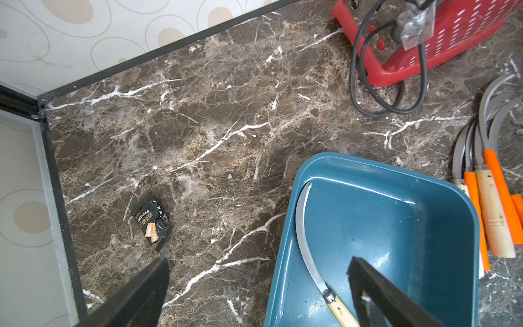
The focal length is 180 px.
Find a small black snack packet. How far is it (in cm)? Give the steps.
Position in the image: (148, 211)
Edge pixels: (140, 201), (166, 241)
Apparent span = √((166 − 140)² + (241 − 201)²) = 48 px
Real span ≈ 7.8 cm
Distance from the camera = focal length × real span ÷ apparent span = 180 × 7.8 ÷ 48 = 29.2 cm
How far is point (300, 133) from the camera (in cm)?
33.7
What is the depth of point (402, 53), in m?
0.275
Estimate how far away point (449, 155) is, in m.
0.326
